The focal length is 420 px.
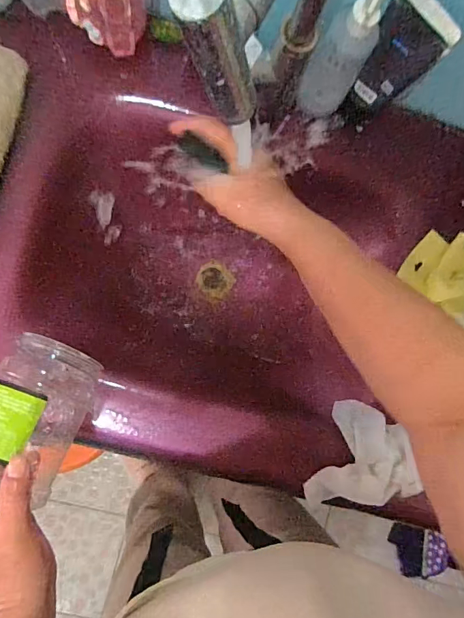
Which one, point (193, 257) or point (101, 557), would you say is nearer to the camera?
point (193, 257)

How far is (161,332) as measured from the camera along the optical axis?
59.8cm

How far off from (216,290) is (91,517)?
945mm

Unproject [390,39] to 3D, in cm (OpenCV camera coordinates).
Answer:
(15.9, -27.0, 43.9)

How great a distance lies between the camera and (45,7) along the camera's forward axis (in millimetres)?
502

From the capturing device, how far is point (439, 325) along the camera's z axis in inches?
11.97

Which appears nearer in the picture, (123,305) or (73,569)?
(123,305)

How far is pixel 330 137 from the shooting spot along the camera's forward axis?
1.796ft

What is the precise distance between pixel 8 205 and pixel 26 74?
0.145 metres

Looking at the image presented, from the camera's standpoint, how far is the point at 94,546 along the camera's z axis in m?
1.180

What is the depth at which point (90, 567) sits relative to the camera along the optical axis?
45.78 inches

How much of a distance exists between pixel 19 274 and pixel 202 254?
24.7cm

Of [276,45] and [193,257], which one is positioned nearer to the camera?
[276,45]

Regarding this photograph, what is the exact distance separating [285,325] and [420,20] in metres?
0.372

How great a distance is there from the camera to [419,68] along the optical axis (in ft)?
1.478

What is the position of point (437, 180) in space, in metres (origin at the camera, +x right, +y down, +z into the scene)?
(0.276, -0.171, 0.577)

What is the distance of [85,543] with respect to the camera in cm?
117.9

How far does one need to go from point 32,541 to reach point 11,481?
5.7 centimetres

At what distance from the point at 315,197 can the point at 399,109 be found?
5.86 inches

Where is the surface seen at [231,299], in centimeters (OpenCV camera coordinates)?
(-0.1, -1.3, 62.8)

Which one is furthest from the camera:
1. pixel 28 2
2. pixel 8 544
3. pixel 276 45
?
pixel 28 2

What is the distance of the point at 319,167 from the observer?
0.564m

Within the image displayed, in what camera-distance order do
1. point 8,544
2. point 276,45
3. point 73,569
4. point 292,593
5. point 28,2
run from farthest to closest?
point 73,569
point 28,2
point 276,45
point 8,544
point 292,593
